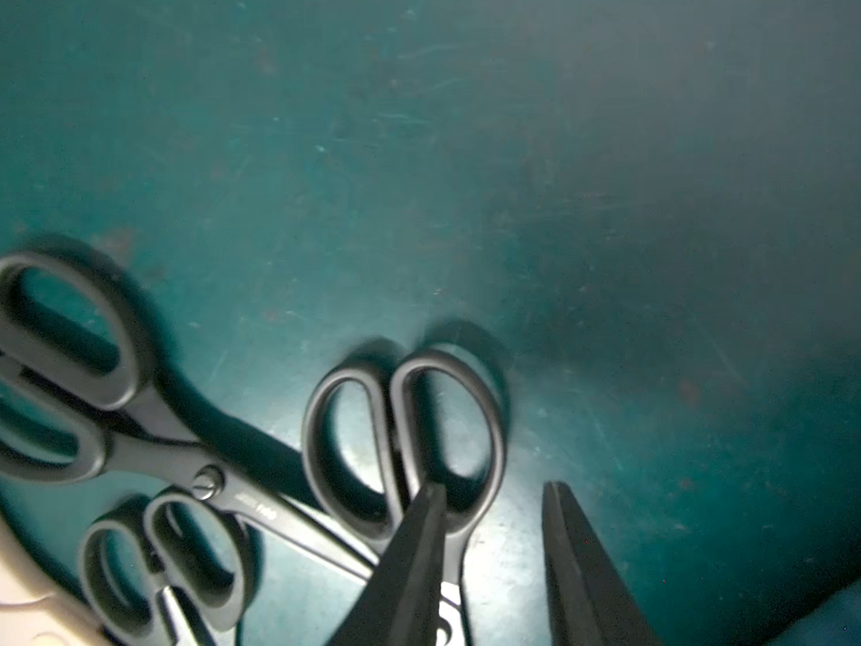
Input: What's the left/right, up/down, in/out move that gets the jaws onto the small black-handled scissors at (171, 569)? Measure in cm.
Output: I can touch the small black-handled scissors at (171, 569) with my fingertips by moving 11.0 cm to the left, 5.8 cm down and 2.0 cm forward.
